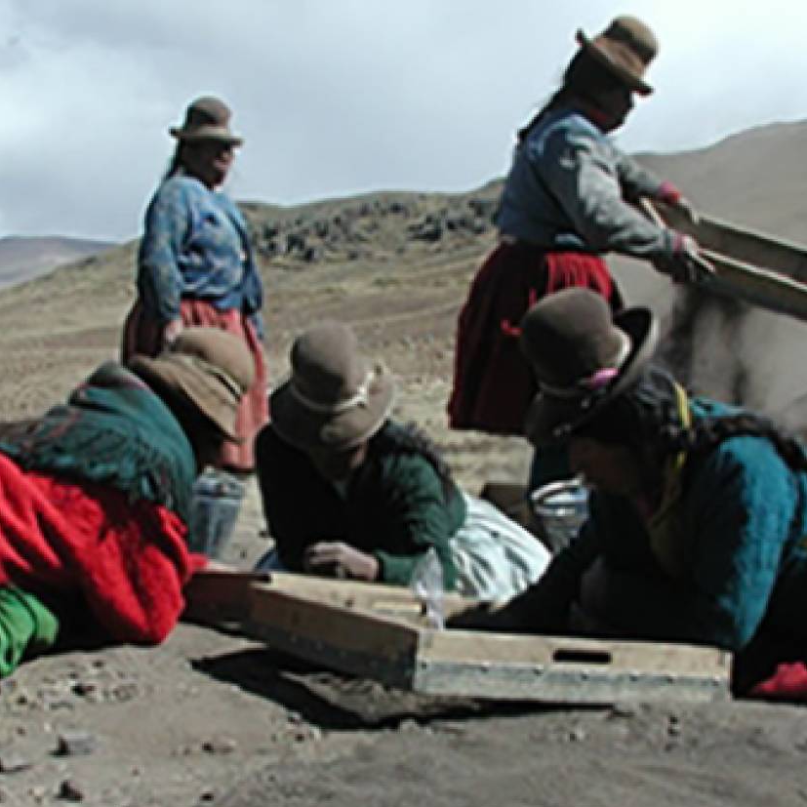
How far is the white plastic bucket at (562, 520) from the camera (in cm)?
614.1
